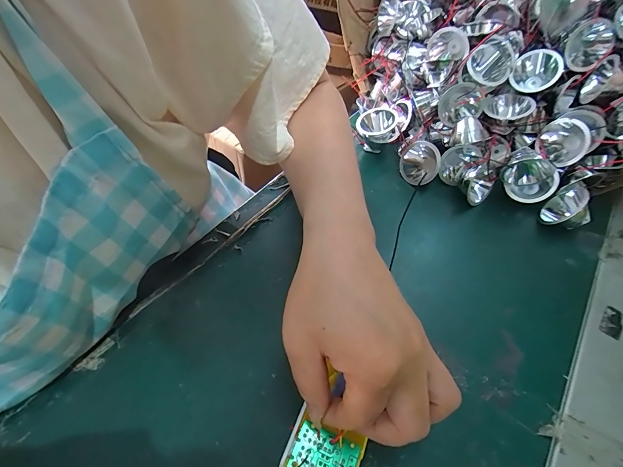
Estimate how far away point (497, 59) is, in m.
0.305
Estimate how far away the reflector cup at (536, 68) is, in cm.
33.1
